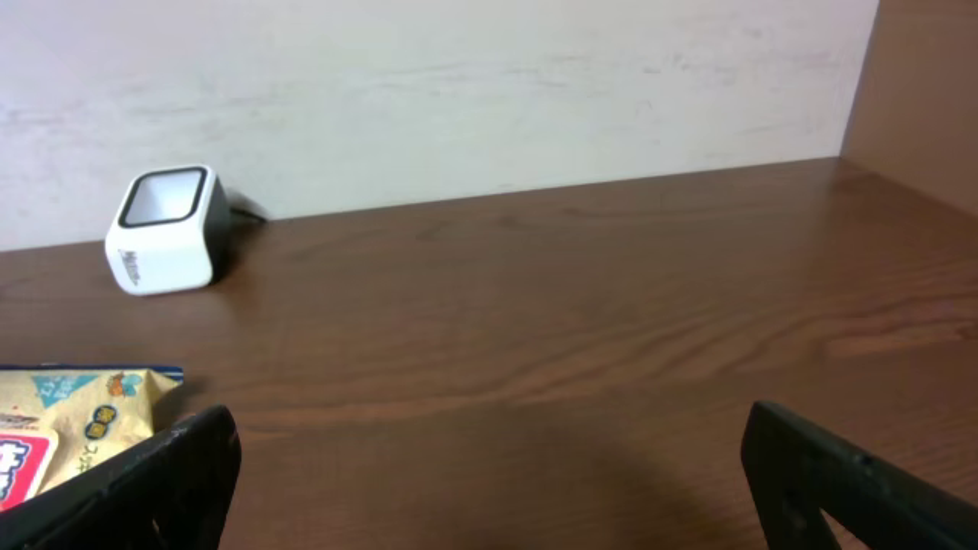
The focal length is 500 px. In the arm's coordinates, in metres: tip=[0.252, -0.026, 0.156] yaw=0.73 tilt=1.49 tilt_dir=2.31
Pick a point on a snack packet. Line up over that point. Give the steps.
Snack packet: pixel (77, 410)
Spot straight below the gripper: below the image
Offset right in the image ≈ -0.247 m
Offset up in the image ≈ 0.139 m
Image right, in the arm's axes = (cos(yaw), sin(yaw)) = (cos(0.73), sin(0.73)) = (0.745, 0.667)
Image up, in the arm's axes = (-sin(yaw), cos(yaw)) = (-0.667, 0.745)
Move = offset right × image right + offset up × image up = -0.247 × (0.745, 0.667) + 0.139 × (-0.667, 0.745) = (-0.277, -0.061) m
Target = tip + move = (0.252, -0.026) + (-0.277, -0.061) = (-0.025, -0.087) m
Length of the move = √((-0.277)² + (-0.061)²) = 0.284 m
Lined up already (within 0.02 m)? 0.284 ≥ 0.02, so no
